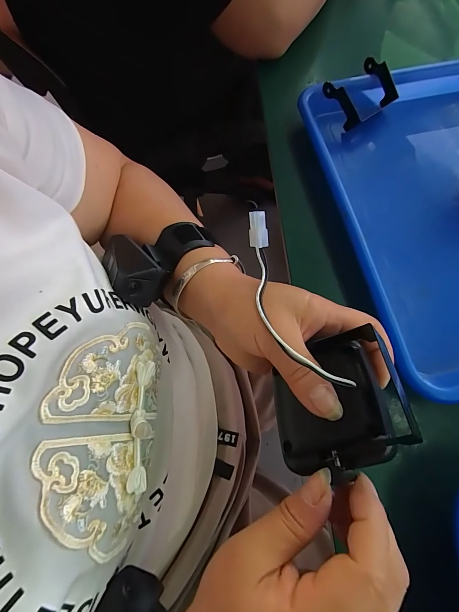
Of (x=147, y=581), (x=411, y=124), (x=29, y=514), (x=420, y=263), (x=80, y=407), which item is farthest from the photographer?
(x=411, y=124)

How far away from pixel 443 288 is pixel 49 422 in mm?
309

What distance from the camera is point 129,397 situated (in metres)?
0.208

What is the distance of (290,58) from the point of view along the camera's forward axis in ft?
1.173

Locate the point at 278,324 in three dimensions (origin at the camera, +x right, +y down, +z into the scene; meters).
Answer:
(0.030, 0.010, 0.183)

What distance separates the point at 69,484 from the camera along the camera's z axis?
0.566ft

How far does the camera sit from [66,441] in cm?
17.9

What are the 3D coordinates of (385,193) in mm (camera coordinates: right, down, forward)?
(159, -116, 290)

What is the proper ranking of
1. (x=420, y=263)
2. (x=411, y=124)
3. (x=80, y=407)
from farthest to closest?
(x=411, y=124) → (x=420, y=263) → (x=80, y=407)

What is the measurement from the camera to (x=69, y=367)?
0.600ft

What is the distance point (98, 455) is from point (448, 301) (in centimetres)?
28.9

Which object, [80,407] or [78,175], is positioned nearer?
[80,407]

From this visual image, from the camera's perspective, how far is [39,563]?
153 millimetres

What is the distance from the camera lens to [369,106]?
1.053 ft

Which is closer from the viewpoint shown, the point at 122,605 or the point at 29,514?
the point at 29,514

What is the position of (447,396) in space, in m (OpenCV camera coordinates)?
(0.152, 0.062, 0.208)

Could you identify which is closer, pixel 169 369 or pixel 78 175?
pixel 78 175

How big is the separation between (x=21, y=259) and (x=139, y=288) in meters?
0.072

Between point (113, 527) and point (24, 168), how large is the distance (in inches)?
8.06

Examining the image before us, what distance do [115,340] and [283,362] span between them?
105mm

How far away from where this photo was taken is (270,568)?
154mm

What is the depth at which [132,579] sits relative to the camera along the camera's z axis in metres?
0.203

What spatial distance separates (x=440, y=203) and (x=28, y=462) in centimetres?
37.2
